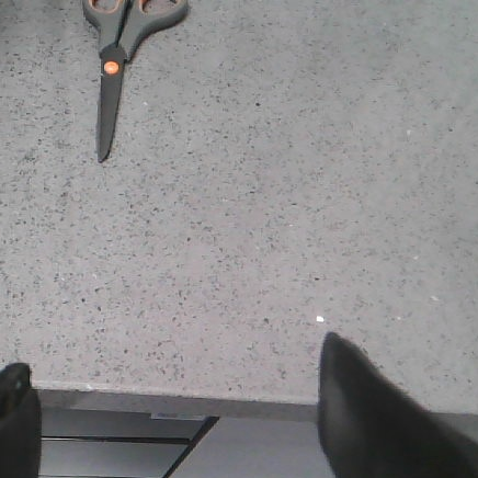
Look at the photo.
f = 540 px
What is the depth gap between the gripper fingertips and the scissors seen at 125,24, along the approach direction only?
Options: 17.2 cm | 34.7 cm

34.7 cm

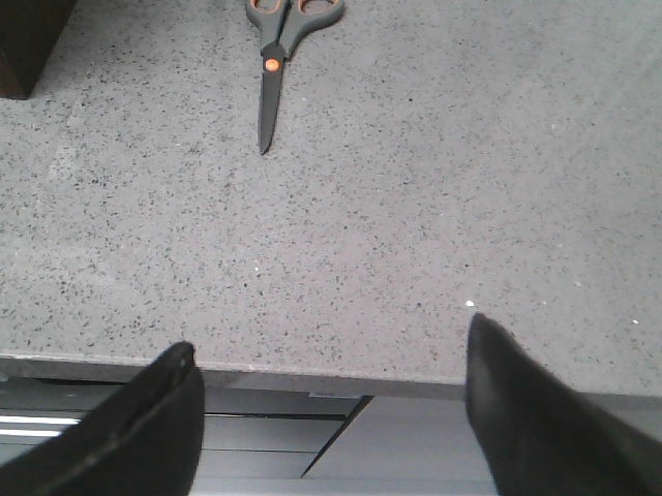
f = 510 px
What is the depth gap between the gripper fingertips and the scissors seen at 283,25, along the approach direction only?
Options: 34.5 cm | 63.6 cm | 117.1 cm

34.5 cm

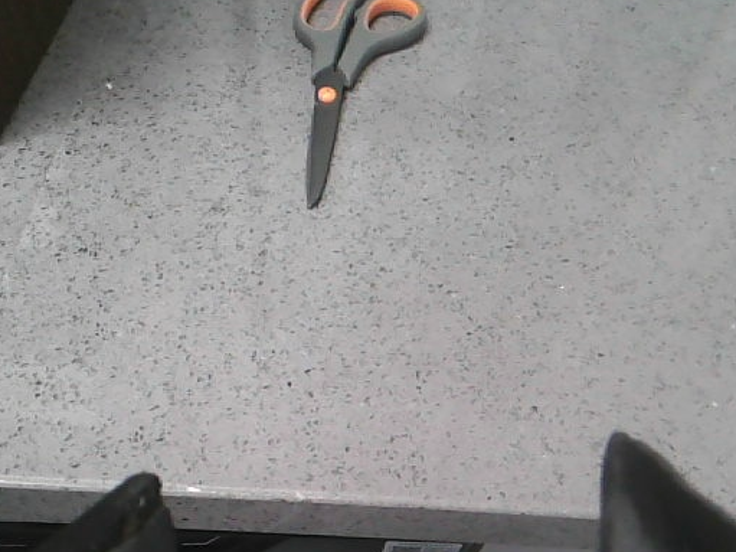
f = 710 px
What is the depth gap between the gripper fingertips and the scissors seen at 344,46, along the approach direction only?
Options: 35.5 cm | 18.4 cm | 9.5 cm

35.5 cm

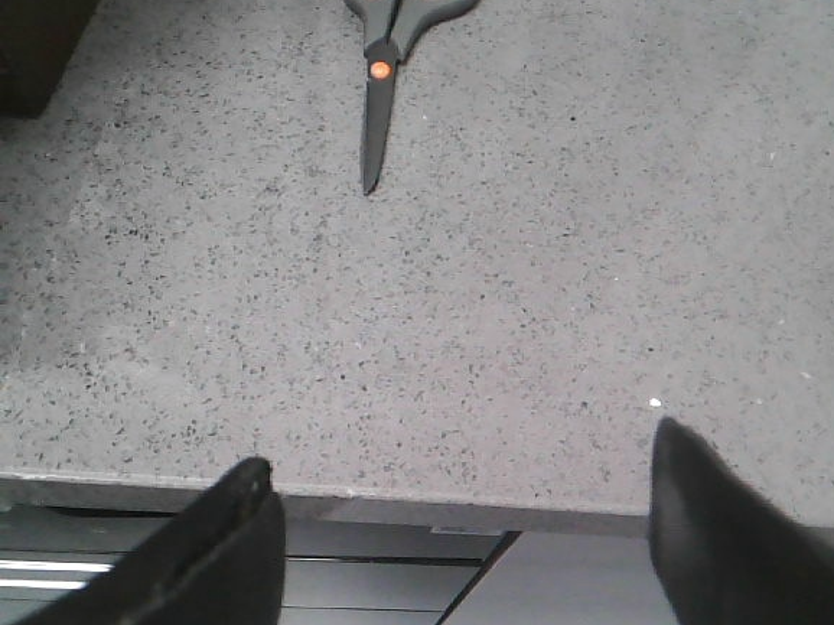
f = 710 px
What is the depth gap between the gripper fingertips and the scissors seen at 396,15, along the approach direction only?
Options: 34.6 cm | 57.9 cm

34.6 cm

